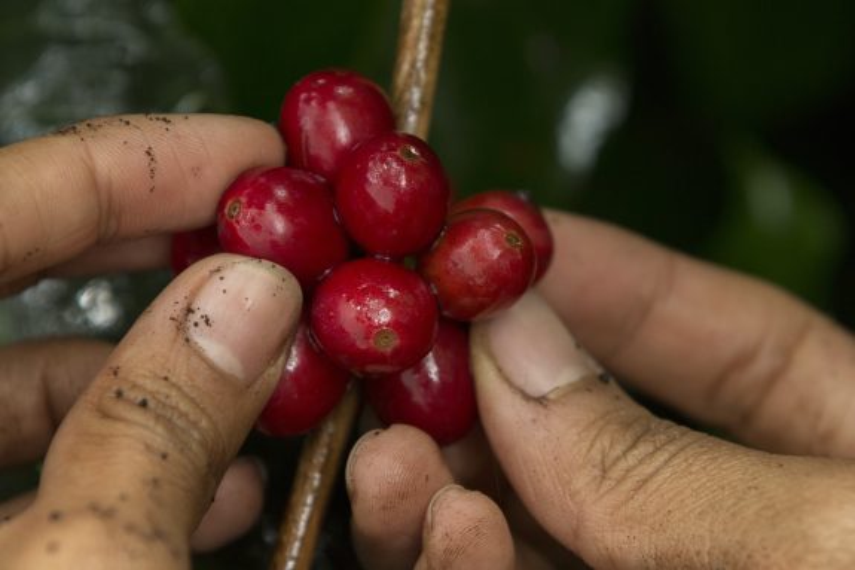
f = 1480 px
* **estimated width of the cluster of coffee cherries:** 4.6 centimetres
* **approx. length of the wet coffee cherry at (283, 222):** 1.6 centimetres
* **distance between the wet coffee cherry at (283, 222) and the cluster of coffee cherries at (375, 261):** 1.2 centimetres
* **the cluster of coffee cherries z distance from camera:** 17.4 centimetres
